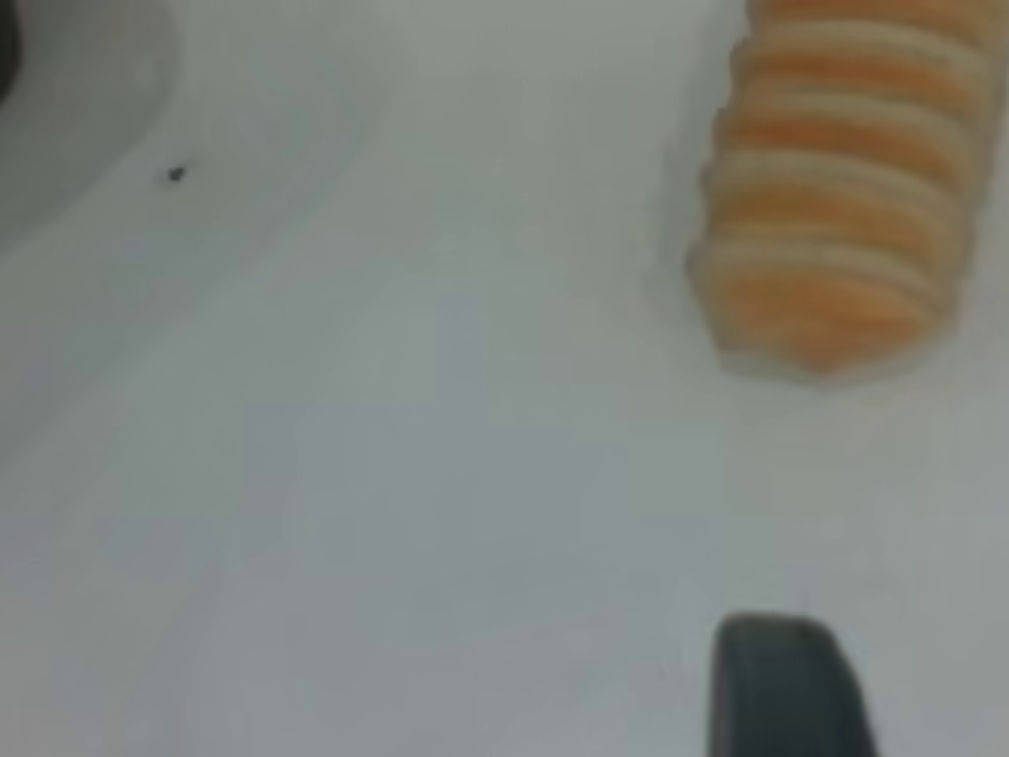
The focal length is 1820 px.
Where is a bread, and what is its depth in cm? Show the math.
Location: (869, 88)
Edge pixels: (729, 58), (1001, 123)
Size in the image = √((1001 − 729)² + (123 − 58)²) = 280 px
True size ≈ 6.5 cm
Depth = focal length × true size / size in the image = 1820 × 6.5 / 280 = 42.2 cm
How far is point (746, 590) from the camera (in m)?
0.42
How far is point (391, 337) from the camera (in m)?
0.46
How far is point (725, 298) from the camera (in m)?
0.42
